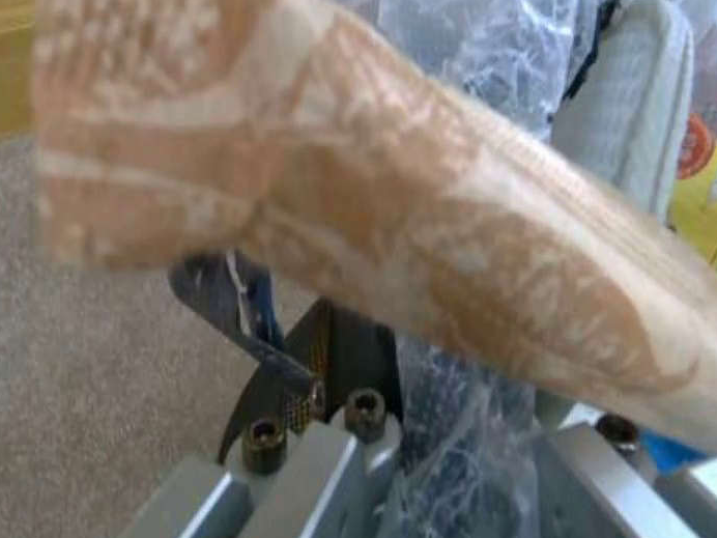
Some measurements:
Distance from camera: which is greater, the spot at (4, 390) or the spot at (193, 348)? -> The spot at (193, 348).
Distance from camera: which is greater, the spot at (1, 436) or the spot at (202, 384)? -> The spot at (202, 384).
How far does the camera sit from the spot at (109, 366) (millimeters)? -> 423 millimetres.
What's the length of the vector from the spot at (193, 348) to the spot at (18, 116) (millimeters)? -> 242 millimetres.
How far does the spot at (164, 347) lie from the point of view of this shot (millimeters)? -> 446 millimetres.
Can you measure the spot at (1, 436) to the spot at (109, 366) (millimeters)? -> 84 millimetres.
